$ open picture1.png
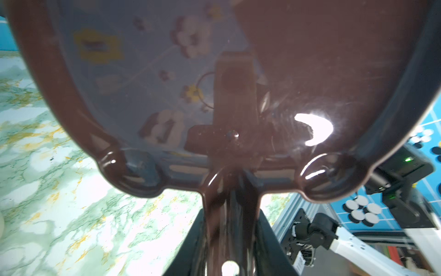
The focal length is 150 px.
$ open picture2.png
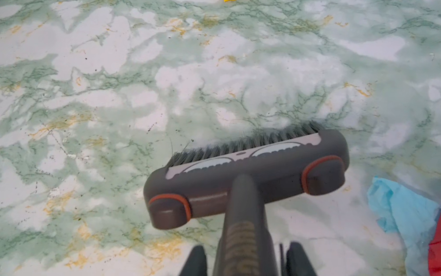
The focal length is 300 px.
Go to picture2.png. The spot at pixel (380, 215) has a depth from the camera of 0.243 m.
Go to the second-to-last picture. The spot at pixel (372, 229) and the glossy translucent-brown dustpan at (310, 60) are 0.940 m apart.
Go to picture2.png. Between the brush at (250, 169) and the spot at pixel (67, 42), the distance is 0.329 m.
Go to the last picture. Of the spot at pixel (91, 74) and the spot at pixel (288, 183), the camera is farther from the spot at pixel (91, 74).
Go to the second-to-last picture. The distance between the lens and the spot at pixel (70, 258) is 0.274 m.
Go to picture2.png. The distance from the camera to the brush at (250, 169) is 0.176 m.
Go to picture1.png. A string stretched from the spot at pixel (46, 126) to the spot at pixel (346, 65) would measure 0.501 m.
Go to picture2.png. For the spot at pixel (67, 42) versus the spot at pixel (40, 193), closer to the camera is the spot at pixel (40, 193).
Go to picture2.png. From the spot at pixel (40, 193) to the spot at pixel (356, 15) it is 0.378 m.
